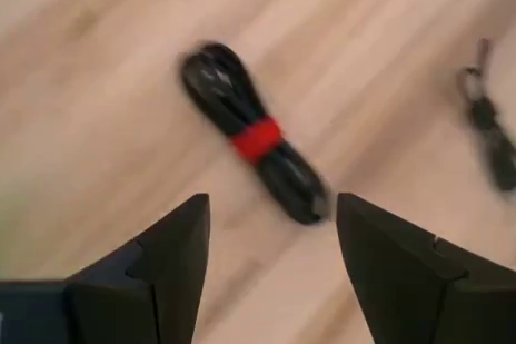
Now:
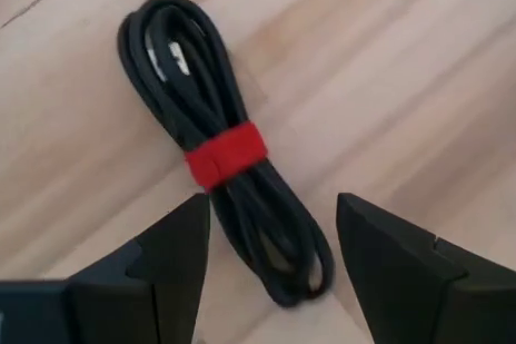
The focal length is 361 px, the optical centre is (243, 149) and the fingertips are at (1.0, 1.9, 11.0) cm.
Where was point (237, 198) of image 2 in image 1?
[267, 165]
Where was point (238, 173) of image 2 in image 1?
[266, 149]
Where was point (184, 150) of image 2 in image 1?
[232, 137]
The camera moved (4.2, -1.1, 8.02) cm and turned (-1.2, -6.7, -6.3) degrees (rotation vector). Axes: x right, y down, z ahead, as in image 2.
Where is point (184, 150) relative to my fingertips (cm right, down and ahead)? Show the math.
In image 1: (232, 137)
Lens distortion: small
Without the rotation = (232, 137) rotated by (1.2, 6.7, 6.3) degrees = (276, 131)
Disparity in x = 276 - 184 = 92 px
Pixels from centre = 276 - 243 = 33 px
Depth = (focal length × move right - pixels from centre × move ahead) / disparity = (361 × 4.2 - 33 × 8.02) / 92 = (1516.2 - 264.66) / 92 = 1251.54 / 92 = 13.6 cm
Right of the camera = (x - centre x) × depth / focal length = (184 - 243) × 13.6 / 361 = -2.2 cm
Down from the camera = (y - centre y) × depth / focal length = (150 - 149) × 13.6 / 361 = 0.0 cm
From the fingertips = (right, down, depth) - fingertips = (-2.2, 0.0, 13.6) - (1.0, 1.9, 11.0) = (-3.2, -1.9, 2.6) cm
Would the fingertips close on that exact spot? no
